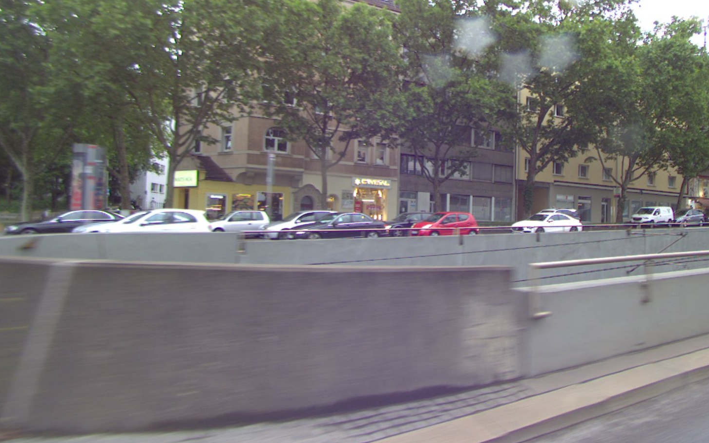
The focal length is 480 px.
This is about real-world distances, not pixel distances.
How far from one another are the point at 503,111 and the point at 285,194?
16.8 metres

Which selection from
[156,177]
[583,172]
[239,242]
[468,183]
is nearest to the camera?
[239,242]

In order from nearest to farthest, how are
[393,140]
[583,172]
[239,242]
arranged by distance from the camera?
[239,242] → [393,140] → [583,172]

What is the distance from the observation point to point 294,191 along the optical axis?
1440 inches

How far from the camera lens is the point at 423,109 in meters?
27.7

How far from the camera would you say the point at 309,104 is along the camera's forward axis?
32.7m

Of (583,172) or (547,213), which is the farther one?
(583,172)

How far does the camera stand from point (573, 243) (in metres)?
17.2

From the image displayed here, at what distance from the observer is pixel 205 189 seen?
34.2 metres

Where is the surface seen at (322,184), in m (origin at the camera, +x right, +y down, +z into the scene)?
(-2.06, -2.33, 31.85)

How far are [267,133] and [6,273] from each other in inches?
1274

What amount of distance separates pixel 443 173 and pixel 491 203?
36.4 ft

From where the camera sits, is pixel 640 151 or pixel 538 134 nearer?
pixel 538 134

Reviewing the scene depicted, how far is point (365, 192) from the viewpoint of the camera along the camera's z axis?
4312cm

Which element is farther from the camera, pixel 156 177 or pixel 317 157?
pixel 156 177

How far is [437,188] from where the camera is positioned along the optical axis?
3596cm

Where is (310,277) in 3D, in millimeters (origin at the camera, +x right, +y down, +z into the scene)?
(-1078, 1345, 12267)

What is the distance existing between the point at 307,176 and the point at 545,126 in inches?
830

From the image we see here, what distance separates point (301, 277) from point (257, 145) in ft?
78.2

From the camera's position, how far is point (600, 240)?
17.9 metres

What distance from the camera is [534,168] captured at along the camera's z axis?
126 feet

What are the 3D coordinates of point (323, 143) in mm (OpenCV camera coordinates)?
(-1987, -4842, 31427)

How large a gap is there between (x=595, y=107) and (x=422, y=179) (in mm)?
14737
